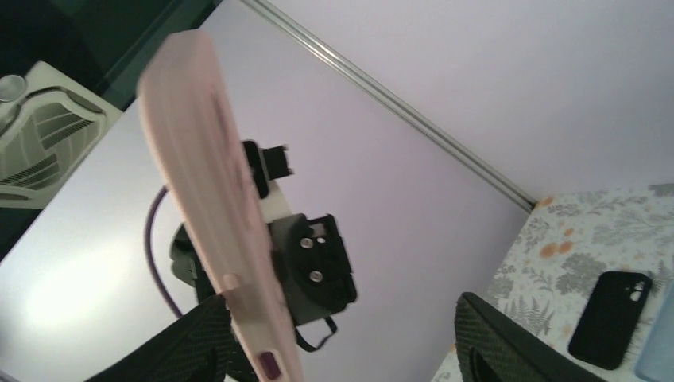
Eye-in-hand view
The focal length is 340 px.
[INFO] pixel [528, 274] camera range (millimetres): 723
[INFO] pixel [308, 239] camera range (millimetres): 209
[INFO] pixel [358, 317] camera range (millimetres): 834
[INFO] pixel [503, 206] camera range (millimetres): 903
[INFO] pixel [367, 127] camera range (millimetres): 877
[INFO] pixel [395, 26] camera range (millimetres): 652
